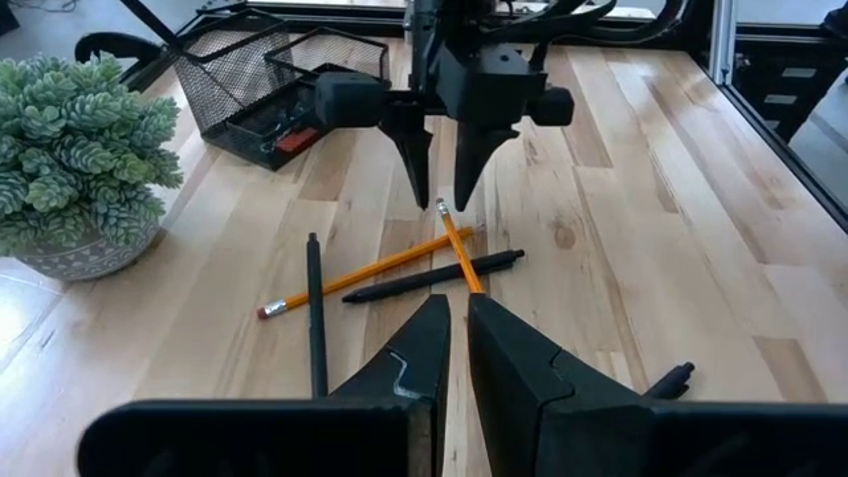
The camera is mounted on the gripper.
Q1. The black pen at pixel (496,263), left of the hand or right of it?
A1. right

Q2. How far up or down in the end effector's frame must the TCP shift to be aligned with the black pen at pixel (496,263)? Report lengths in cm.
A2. 7 down

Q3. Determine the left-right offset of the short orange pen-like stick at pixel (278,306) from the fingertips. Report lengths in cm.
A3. 11 left

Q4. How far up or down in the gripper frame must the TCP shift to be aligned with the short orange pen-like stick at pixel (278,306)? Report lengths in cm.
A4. 9 down

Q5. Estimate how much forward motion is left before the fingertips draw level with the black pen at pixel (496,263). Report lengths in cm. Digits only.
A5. 21

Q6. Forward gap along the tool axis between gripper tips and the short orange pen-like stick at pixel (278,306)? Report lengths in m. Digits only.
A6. 0.17

